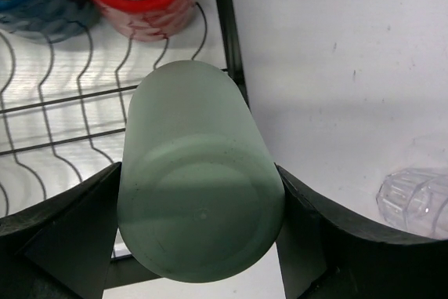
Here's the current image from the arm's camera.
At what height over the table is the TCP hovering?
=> ~170 mm
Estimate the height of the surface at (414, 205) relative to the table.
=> ~58 mm
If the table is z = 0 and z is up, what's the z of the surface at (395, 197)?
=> ~29 mm
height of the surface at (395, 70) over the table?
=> ~0 mm
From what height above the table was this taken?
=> ~316 mm
